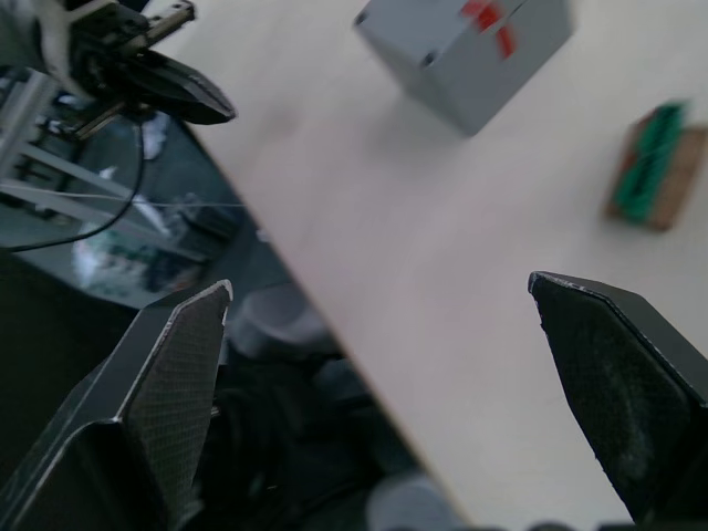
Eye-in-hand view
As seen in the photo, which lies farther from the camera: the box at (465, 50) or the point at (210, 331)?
The box at (465, 50)
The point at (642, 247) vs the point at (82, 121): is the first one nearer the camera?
Yes
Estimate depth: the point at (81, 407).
Approx. 5.9 cm
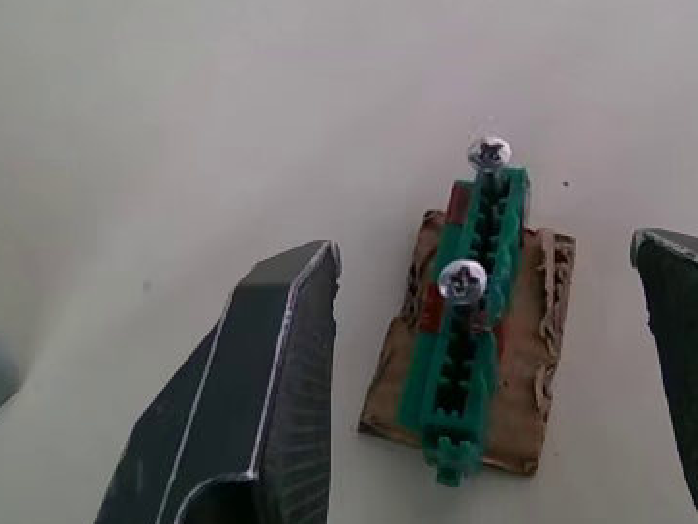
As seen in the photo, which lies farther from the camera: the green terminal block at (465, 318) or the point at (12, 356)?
The point at (12, 356)
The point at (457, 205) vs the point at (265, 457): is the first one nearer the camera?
No
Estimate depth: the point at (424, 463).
Approx. 11.7 cm
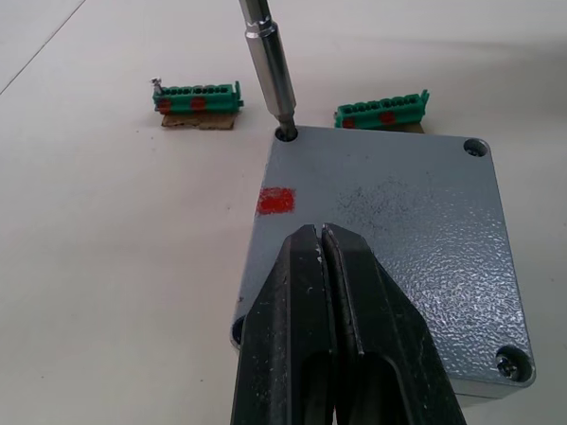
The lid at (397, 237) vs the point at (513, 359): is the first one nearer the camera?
No
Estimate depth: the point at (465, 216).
Approx. 10.7 cm
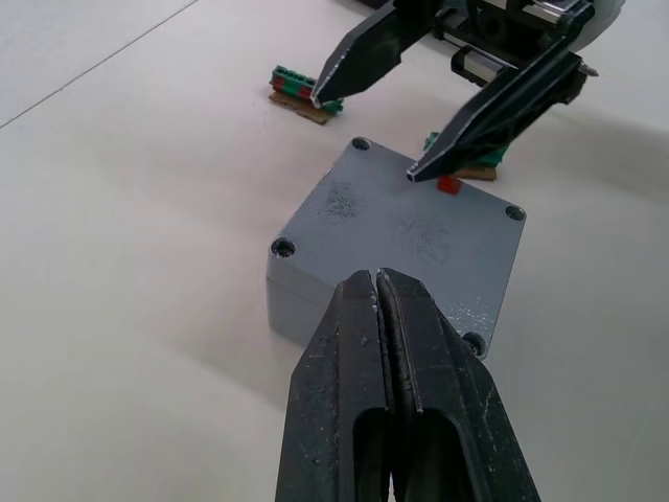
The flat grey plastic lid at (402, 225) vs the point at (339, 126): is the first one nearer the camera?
Yes
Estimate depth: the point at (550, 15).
Approx. 13.7 cm
